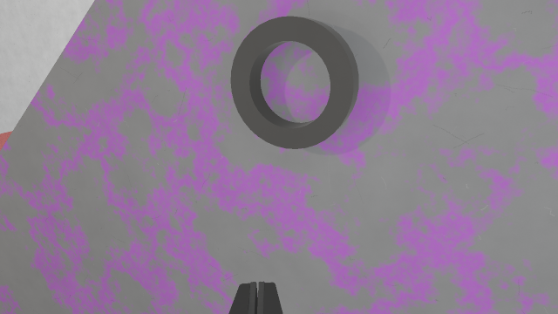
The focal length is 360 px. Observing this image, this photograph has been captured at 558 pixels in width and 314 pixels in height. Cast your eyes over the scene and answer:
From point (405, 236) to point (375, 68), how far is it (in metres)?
0.160

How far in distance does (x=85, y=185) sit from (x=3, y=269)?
1.051 ft

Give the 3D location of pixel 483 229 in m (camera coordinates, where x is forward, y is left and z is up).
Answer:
(0.315, -0.178, -0.063)

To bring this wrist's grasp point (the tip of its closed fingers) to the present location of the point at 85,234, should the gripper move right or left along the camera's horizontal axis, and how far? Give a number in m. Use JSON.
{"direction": "left", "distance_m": 0.277}

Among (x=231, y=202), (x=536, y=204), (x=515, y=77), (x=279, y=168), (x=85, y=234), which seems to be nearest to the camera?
(x=515, y=77)

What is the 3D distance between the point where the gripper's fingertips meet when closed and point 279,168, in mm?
253

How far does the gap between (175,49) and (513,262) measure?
1.236ft

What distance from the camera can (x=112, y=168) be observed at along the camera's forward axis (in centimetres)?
46.8

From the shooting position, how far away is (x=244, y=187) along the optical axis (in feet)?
1.305

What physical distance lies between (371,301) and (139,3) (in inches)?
15.52

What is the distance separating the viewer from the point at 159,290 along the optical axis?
0.503 metres

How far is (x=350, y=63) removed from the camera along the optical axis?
0.293 m

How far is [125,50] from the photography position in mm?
404

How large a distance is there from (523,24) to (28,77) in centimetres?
213.2

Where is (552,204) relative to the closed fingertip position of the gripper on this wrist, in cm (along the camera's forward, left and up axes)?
(16.6, -22.5, 0.8)

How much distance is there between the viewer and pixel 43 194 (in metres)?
0.540

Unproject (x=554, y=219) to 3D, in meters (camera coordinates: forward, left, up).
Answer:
(0.292, -0.222, -0.050)

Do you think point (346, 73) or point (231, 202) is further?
point (231, 202)

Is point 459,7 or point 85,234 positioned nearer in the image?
point 459,7

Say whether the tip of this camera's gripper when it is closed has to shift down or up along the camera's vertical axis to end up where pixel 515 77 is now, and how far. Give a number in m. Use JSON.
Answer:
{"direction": "up", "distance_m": 0.106}

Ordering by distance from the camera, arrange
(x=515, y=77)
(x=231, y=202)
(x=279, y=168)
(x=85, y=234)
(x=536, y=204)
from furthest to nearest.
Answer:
(x=85, y=234)
(x=231, y=202)
(x=279, y=168)
(x=536, y=204)
(x=515, y=77)

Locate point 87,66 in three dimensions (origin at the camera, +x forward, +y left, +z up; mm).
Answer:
(432, 228, 108)

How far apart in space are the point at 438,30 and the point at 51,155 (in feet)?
1.652

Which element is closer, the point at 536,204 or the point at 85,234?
the point at 536,204

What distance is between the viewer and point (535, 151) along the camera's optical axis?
11.13 inches

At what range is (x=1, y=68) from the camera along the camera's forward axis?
1871 millimetres

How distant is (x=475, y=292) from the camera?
1.097ft
